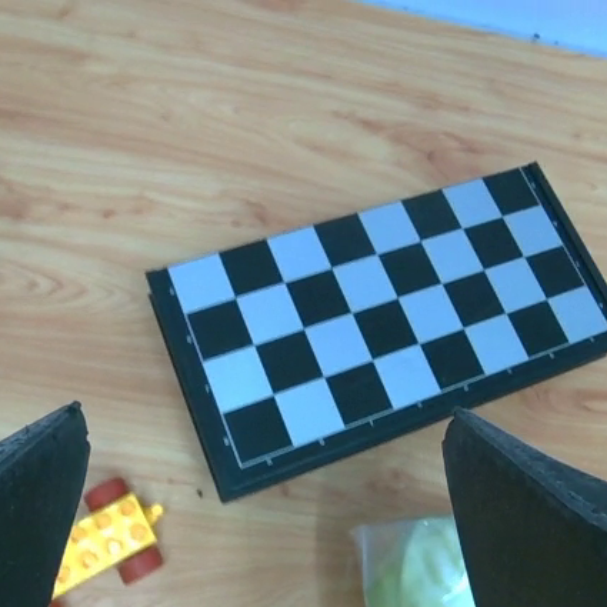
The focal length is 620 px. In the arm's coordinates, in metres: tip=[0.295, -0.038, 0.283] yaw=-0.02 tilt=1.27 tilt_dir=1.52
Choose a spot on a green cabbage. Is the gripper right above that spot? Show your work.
Green cabbage: at (417, 593)
Where the gripper would land: (221, 527)
Error right in the picture ≈ 0.101 m
Error up in the picture ≈ -0.039 m
Picture right, in the arm's axes = (cos(yaw), sin(yaw)) = (cos(-0.02), sin(-0.02)) = (1.000, -0.020)
Picture up, in the arm's axes = (-sin(yaw), cos(yaw)) = (0.020, 1.000)
Move = error right × picture right + error up × picture up = 0.101 × (1.000, -0.020) + (-0.039) × (0.020, 1.000) = (0.100, -0.041) m
Goal = tip + move = (0.295, -0.038) + (0.100, -0.041) = (0.395, -0.079) m
Distance to move = √(0.100² + (-0.041)²) = 0.108 m
Lined up (within 0.02 m)? 0.108 ≥ 0.02, so no
